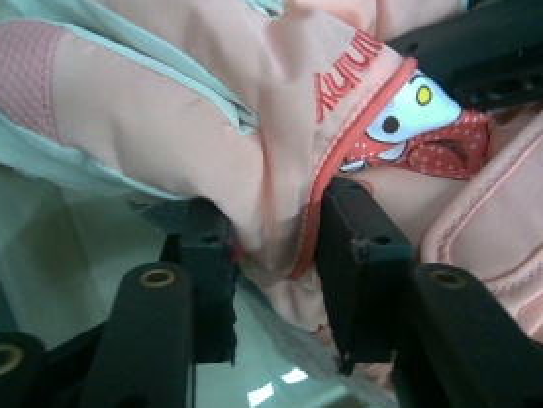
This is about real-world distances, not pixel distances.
Query: So how far is the spot at 318,318 from the spot at 247,356?
Result: 7.5 cm
Query: I'd like to know which is nearer the camera: the spot at 161,93 or the spot at 379,187.
Result: the spot at 161,93
Query: Which has the larger depth value, the spot at 132,255 or the spot at 222,4?
Result: the spot at 132,255
Query: The spot at 247,356 is how far from the camera?
Result: 16.6 cm
Query: what's the real distance the spot at 132,255 to the spot at 379,187
Result: 9.9 cm
